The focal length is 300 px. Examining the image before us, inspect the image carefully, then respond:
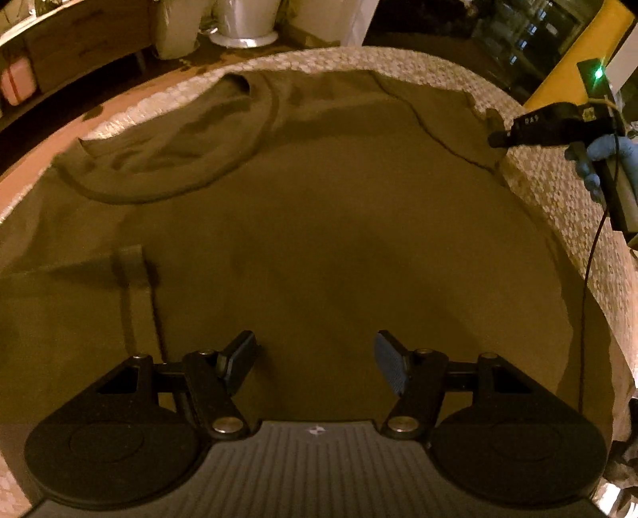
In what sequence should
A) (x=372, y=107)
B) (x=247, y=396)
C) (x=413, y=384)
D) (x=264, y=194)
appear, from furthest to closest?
1. (x=372, y=107)
2. (x=264, y=194)
3. (x=247, y=396)
4. (x=413, y=384)

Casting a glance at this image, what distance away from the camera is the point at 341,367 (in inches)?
6.95

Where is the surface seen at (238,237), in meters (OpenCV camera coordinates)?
(-0.052, -0.019, 0.193)

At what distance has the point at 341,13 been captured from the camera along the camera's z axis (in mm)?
1074

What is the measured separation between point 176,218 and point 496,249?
0.277 m

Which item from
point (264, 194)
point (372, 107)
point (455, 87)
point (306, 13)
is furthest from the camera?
point (306, 13)

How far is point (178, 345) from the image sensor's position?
15.8 centimetres

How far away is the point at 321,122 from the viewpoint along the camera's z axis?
0.250 meters

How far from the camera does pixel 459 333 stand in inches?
8.07

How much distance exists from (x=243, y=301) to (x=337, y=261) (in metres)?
0.068

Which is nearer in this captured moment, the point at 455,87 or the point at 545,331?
the point at 545,331

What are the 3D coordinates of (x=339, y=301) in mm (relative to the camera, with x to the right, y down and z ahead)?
(14, 22, 193)

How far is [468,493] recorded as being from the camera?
39mm

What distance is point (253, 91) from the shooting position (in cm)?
25.2

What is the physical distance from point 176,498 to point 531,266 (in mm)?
334

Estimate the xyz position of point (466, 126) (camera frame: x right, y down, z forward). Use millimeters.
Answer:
(193, -180, 323)

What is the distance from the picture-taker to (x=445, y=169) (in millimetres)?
278

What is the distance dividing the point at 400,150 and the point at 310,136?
9.0 centimetres

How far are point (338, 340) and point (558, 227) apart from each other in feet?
1.230

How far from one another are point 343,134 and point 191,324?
0.207 metres

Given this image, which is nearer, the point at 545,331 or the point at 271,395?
the point at 271,395

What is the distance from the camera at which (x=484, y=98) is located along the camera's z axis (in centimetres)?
42.4

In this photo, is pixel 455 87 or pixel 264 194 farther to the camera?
pixel 455 87
